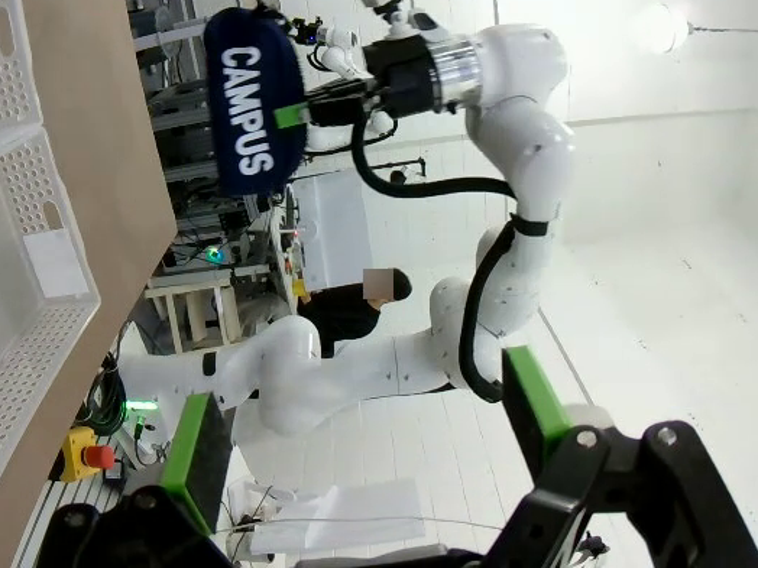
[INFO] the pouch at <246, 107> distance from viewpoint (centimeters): 54.8
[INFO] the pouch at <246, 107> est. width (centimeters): 10.4
